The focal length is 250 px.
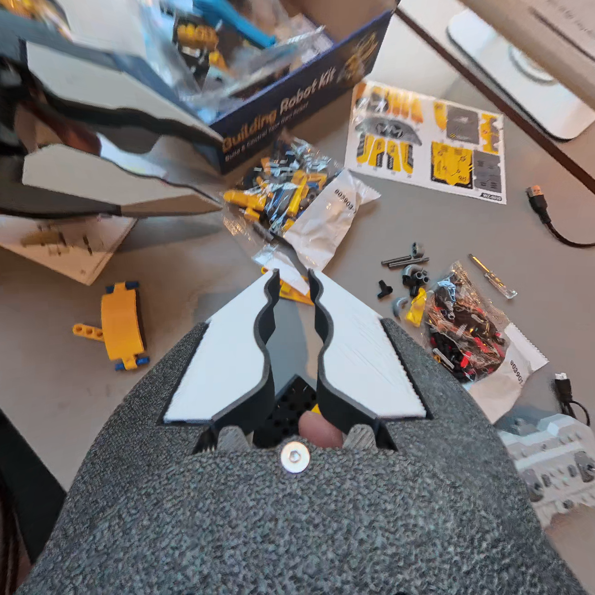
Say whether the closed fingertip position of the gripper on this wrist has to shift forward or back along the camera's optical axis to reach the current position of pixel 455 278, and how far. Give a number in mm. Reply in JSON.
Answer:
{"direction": "forward", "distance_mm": 93}

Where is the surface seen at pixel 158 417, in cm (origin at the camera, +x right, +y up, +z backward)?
(-3.5, -3.0, -6.3)

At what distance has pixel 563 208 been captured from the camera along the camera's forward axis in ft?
0.962

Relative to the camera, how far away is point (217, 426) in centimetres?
6.2

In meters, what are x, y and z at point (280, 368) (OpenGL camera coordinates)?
(-0.015, -0.062, -0.216)

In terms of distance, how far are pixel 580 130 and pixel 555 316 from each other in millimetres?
260

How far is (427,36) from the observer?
32.9cm

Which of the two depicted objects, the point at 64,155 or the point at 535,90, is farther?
the point at 535,90

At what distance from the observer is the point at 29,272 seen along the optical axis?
0.683ft

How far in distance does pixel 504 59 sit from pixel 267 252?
419 mm

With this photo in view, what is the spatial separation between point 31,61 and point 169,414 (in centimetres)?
19.3

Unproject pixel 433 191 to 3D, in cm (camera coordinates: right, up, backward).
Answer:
(15.0, 11.7, -27.6)

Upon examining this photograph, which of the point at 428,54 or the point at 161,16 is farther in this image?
the point at 428,54

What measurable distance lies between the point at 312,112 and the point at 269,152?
0.070 m

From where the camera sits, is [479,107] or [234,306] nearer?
[234,306]

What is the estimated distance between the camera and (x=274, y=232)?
0.237m

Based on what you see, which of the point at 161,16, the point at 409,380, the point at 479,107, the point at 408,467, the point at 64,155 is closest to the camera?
the point at 408,467

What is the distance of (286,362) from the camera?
0.218 m

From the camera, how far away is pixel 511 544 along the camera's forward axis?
41 millimetres

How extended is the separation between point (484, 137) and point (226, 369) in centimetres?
40.0

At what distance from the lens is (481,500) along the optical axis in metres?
0.049

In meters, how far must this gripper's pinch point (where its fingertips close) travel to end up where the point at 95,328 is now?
0.171

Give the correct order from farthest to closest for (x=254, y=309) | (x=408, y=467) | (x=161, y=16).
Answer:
(x=161, y=16) → (x=254, y=309) → (x=408, y=467)

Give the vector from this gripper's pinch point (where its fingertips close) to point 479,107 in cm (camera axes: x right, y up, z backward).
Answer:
(22.8, 22.5, -16.0)

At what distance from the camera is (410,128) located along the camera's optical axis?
29.2 centimetres

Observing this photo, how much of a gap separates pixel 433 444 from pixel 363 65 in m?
0.362

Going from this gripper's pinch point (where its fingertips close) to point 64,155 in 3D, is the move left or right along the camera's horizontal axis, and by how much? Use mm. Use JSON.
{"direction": "left", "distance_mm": 123}
